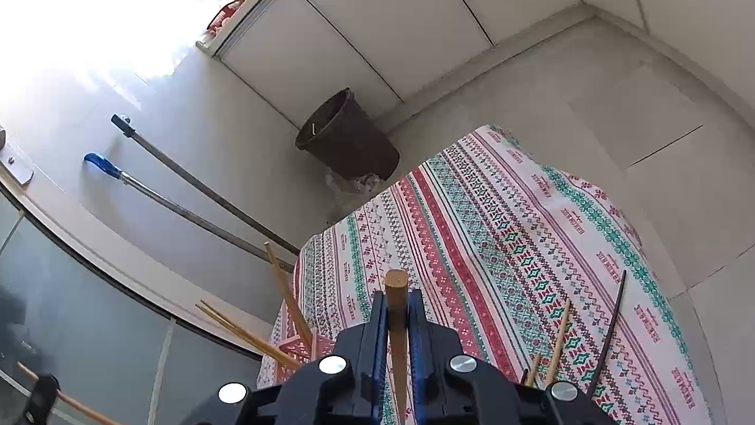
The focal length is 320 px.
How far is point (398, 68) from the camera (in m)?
1.075
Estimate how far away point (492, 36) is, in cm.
97.7
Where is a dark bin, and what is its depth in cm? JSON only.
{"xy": [340, 135], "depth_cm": 96.5}
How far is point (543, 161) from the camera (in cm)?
73.3
